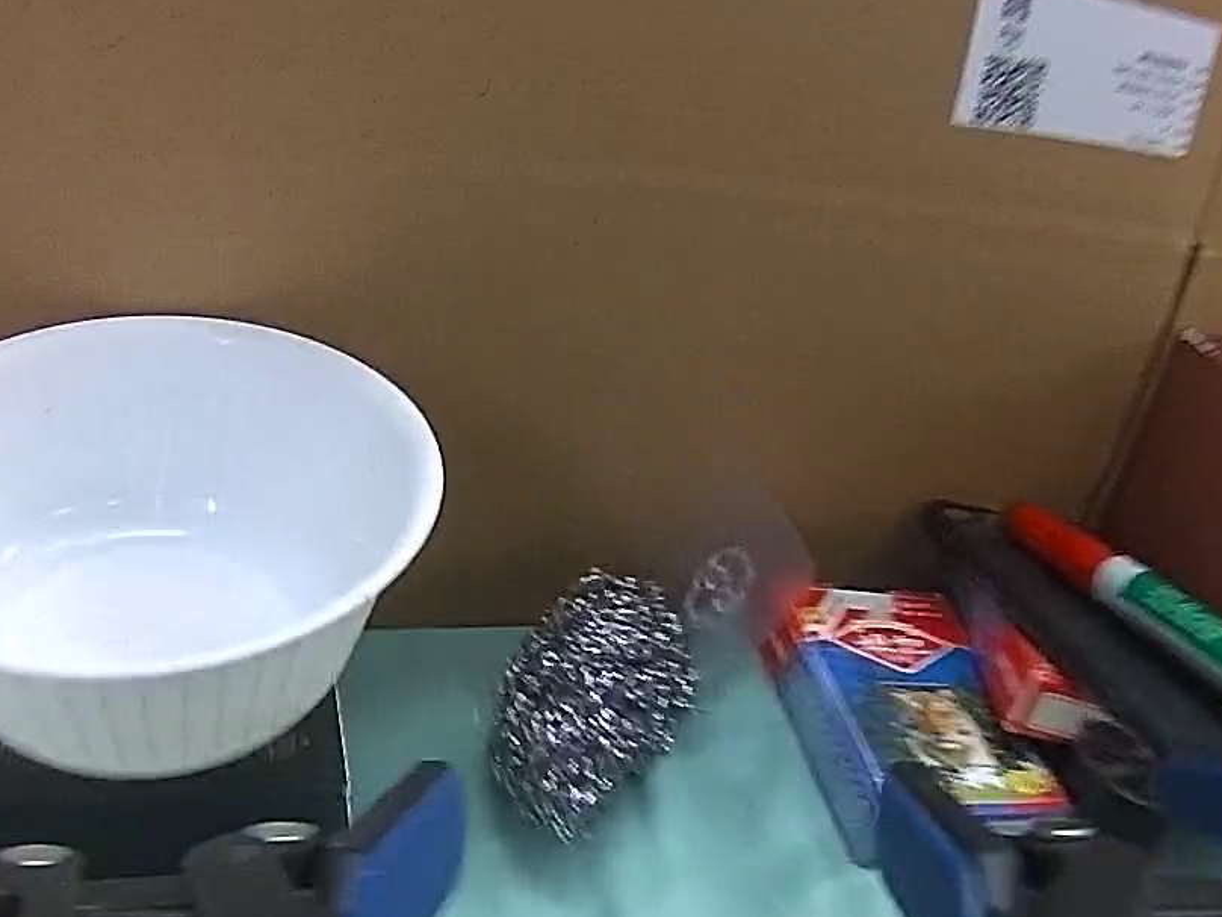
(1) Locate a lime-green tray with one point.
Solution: I can't answer that: there isn't a lime-green tray in the photo.
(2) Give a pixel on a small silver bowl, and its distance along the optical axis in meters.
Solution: No small silver bowl in view, so I can't say.
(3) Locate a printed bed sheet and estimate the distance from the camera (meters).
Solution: No printed bed sheet in view, so I can't say.
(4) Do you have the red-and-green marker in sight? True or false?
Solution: true
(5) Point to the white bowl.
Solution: (142, 530)
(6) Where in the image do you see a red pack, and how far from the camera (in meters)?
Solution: (1029, 683), 0.272 m
